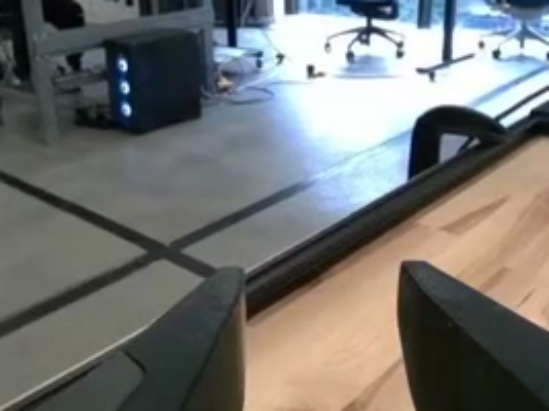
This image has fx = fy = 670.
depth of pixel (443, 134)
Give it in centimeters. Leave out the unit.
72.0

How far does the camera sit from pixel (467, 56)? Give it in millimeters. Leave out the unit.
4506

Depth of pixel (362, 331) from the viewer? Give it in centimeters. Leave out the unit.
42.6

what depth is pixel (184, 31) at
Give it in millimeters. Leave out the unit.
3310

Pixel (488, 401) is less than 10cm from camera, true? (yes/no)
Yes

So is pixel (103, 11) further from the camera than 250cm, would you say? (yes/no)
Yes

